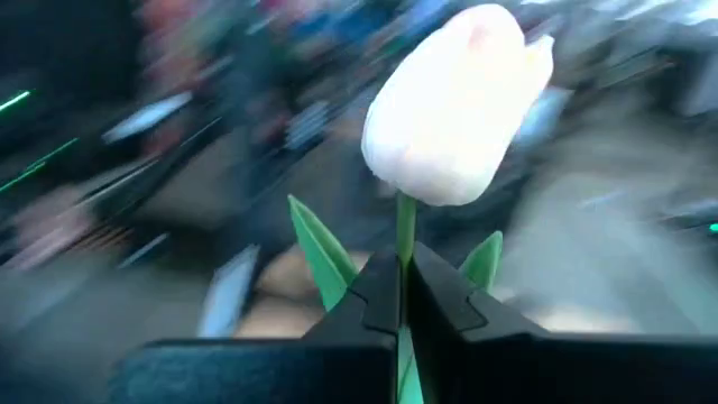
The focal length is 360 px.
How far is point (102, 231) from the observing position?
2.371ft

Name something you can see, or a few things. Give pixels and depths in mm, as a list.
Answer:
- cream tulip [456, 107]: 82 mm

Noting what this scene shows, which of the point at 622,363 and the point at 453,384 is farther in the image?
the point at 453,384

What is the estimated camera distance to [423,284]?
0.253ft

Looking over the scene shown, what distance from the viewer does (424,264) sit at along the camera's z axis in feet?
0.282

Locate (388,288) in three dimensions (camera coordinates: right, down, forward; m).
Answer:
(0.006, 0.018, 0.073)

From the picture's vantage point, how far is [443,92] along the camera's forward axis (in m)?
0.082

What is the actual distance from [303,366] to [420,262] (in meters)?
0.057

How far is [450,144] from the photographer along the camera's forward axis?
82mm

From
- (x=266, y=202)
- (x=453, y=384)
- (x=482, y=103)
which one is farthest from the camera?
(x=266, y=202)

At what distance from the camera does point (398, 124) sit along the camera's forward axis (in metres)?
0.083

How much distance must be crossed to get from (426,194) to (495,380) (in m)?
0.048

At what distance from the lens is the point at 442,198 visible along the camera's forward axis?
8.7 centimetres

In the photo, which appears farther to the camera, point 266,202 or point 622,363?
point 266,202

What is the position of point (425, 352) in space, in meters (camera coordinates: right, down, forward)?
(0.015, 0.033, 0.077)

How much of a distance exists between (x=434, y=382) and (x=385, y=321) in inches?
0.85

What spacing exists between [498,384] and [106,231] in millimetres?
858

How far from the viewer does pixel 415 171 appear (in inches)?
3.30
